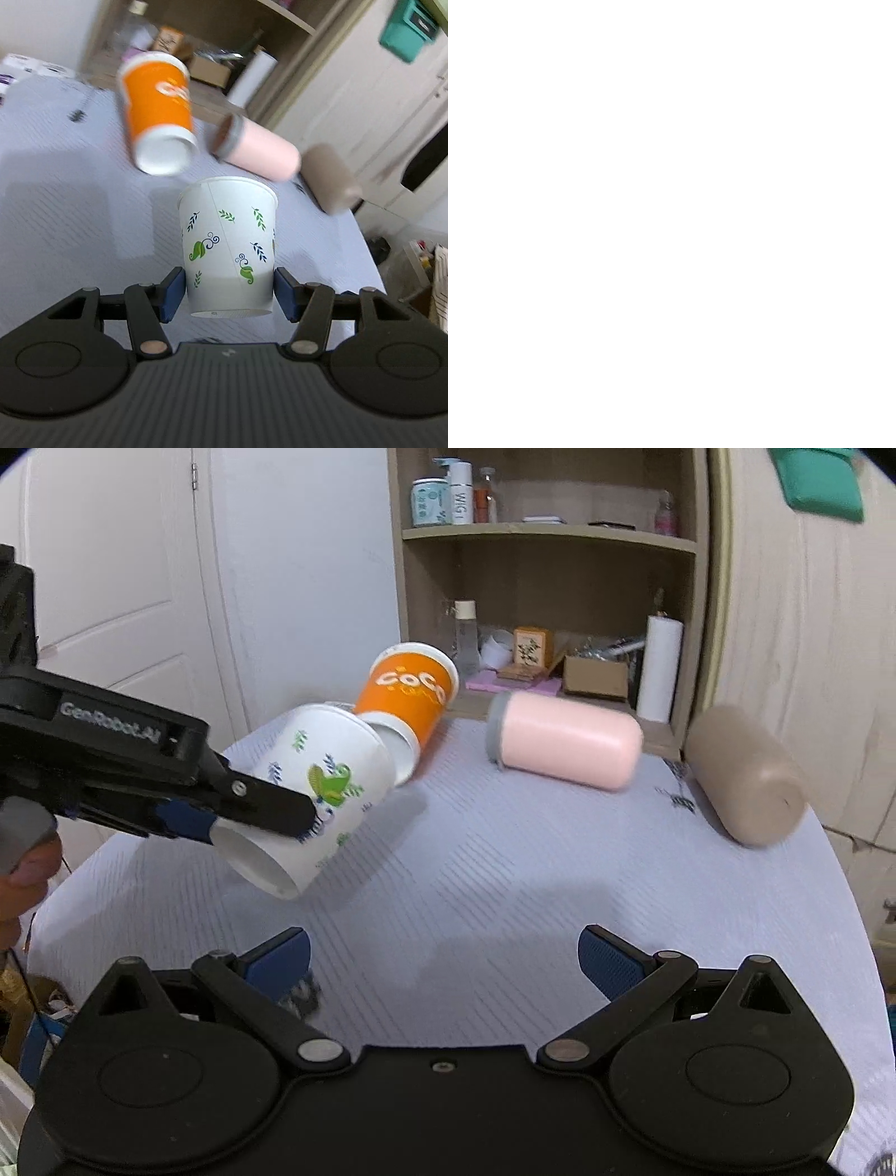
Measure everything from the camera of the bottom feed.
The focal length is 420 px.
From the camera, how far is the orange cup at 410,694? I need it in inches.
12 in
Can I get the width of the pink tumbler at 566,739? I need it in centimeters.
6 cm
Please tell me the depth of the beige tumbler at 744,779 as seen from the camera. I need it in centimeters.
22 cm
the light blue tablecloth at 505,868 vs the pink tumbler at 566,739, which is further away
the pink tumbler
